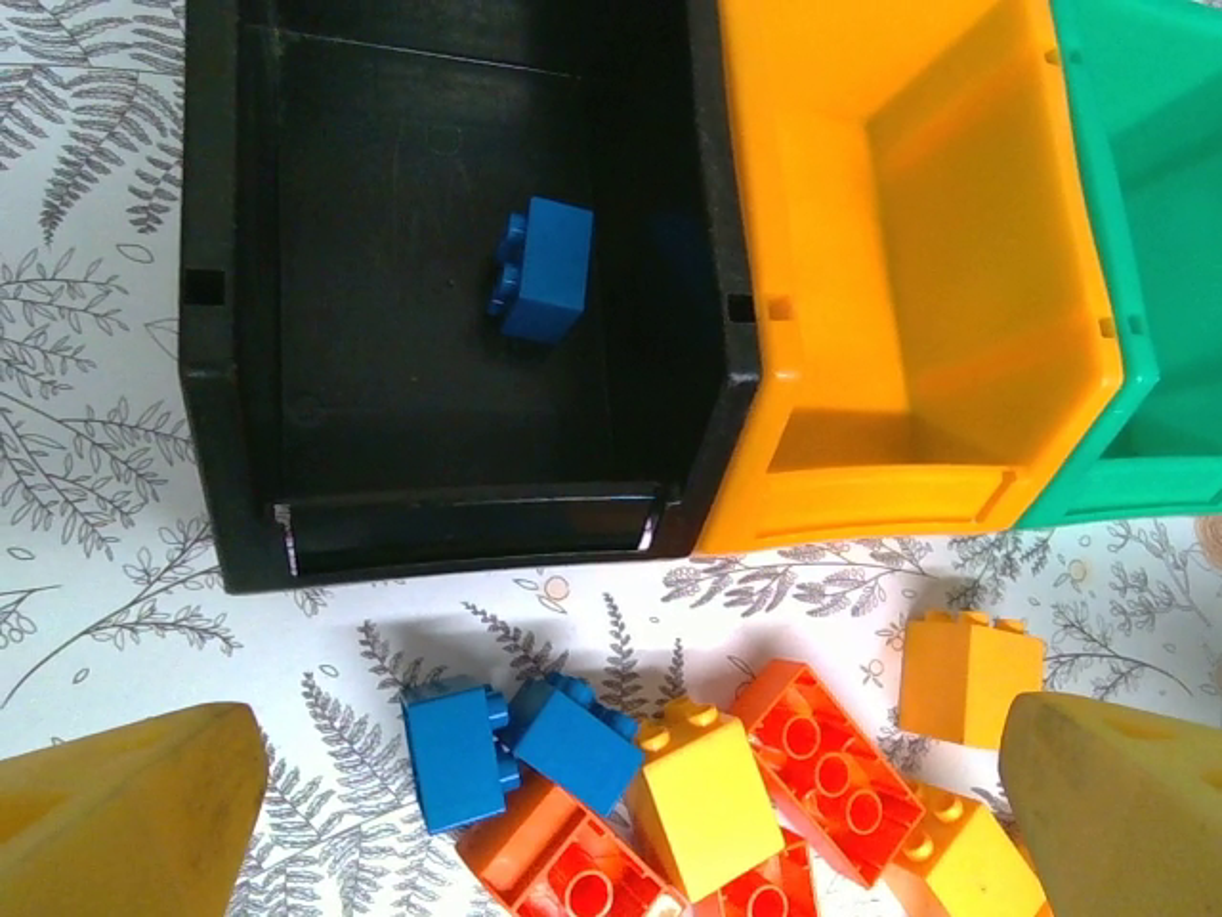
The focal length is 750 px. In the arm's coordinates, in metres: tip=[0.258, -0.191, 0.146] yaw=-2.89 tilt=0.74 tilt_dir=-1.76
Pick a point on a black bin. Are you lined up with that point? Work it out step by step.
Black bin: at (384, 438)
Spot straight below the gripper: (462, 668)
Error right in the picture ≈ -0.025 m
Error up in the picture ≈ 0.065 m
Picture right, in the arm's axes = (cos(yaw), sin(yaw)) = (cos(-2.89), sin(-2.89)) = (-0.969, -0.249)
Picture up, in the arm's axes = (-sin(yaw), cos(yaw)) = (0.249, -0.969)
Move = error right × picture right + error up × picture up = -0.025 × (-0.969, -0.249) + 0.065 × (0.249, -0.969) = (0.040, -0.057) m
New position = tip + move = (0.258, -0.191) + (0.040, -0.057) = (0.298, -0.248) m
Distance to move = √(0.040² + (-0.057)²) = 0.070 m
Lined up (within 0.02 m)? 0.070 ≥ 0.02, so no
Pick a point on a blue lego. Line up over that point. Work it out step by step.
Blue lego: at (464, 772)
Spot straight below the gripper: (462, 668)
Error right in the picture ≈ -0.003 m
Error up in the picture ≈ -0.023 m
Picture right, in the arm's axes = (cos(yaw), sin(yaw)) = (cos(-2.89), sin(-2.89)) = (-0.969, -0.249)
Picture up, in the arm's axes = (-sin(yaw), cos(yaw)) = (0.249, -0.969)
Move = error right × picture right + error up × picture up = -0.003 × (-0.969, -0.249) + (-0.023) × (0.249, -0.969) = (-0.003, 0.023) m
New position = tip + move = (0.258, -0.191) + (-0.003, 0.023) = (0.255, -0.168) m
Distance to move = √((-0.003)² + 0.023²) = 0.023 m
Lined up before moving (within 0.02 m)? 0.023 ≥ 0.02, so no
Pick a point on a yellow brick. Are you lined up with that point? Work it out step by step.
Yellow brick: at (697, 797)
Spot straight below the gripper: (462, 668)
Error right in the picture ≈ 0.059 m
Error up in the picture ≈ -0.034 m
Picture right, in the arm's axes = (cos(yaw), sin(yaw)) = (cos(-2.89), sin(-2.89)) = (-0.969, -0.249)
Picture up, in the arm's axes = (-sin(yaw), cos(yaw)) = (0.249, -0.969)
Move = error right × picture right + error up × picture up = 0.059 × (-0.969, -0.249) + (-0.034) × (0.249, -0.969) = (-0.066, 0.018) m
New position = tip + move = (0.258, -0.191) + (-0.066, 0.018) = (0.192, -0.173) m
Distance to move = √((-0.066)² + 0.018²) = 0.068 m
Lined up (within 0.02 m)? 0.068 ≥ 0.02, so no
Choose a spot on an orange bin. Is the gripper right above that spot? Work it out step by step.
Orange bin: at (940, 352)
Spot straight below the gripper: (462, 668)
Error right in the picture ≈ 0.163 m
Error up in the picture ≈ 0.106 m
Picture right, in the arm's axes = (cos(yaw), sin(yaw)) = (cos(-2.89), sin(-2.89)) = (-0.969, -0.249)
Picture up, in the arm's axes = (-sin(yaw), cos(yaw)) = (0.249, -0.969)
Move = error right × picture right + error up × picture up = 0.163 × (-0.969, -0.249) + 0.106 × (0.249, -0.969) = (-0.132, -0.143) m
New position = tip + move = (0.258, -0.191) + (-0.132, -0.143) = (0.126, -0.334) m
Distance to move = √((-0.132)² + (-0.143)²) = 0.195 m
Lined up (within 0.02 m)? 0.195 ≥ 0.02, so no
